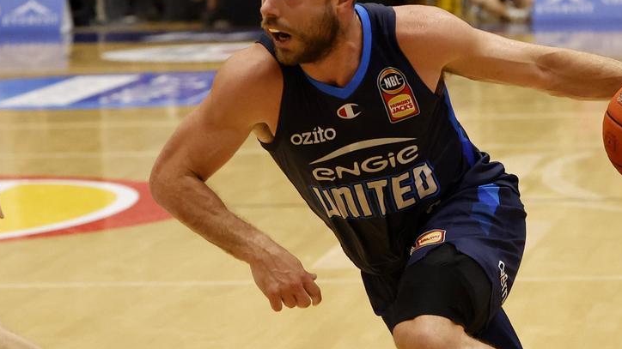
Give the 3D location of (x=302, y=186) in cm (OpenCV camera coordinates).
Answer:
(-2, 3, 398)

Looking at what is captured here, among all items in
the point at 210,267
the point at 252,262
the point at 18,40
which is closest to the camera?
the point at 252,262

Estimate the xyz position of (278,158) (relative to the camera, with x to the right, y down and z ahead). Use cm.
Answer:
(-9, -4, 400)

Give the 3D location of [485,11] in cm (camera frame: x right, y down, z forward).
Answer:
(215, -201, 1857)

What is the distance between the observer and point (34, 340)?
5932 mm

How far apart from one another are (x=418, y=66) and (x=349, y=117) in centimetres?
23

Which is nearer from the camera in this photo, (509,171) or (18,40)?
(509,171)

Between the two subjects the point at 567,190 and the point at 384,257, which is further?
the point at 567,190

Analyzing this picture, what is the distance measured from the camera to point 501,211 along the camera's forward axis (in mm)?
3892

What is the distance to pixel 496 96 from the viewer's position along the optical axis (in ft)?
41.1

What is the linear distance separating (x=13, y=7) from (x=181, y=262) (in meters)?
13.4

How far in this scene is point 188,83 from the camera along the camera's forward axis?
13.8 metres

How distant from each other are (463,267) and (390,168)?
350 mm

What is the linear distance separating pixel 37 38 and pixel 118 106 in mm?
7217

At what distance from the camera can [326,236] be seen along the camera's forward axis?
760cm

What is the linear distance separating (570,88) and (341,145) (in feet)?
2.02

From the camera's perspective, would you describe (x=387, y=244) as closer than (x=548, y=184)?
Yes

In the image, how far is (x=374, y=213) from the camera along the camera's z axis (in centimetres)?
386

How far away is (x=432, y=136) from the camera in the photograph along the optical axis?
3.88 m

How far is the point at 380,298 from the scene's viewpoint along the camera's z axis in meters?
4.02

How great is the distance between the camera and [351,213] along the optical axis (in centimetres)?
388

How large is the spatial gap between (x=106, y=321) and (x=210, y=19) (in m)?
14.0

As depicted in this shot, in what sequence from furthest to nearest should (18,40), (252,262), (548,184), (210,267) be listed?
(18,40) > (548,184) > (210,267) > (252,262)
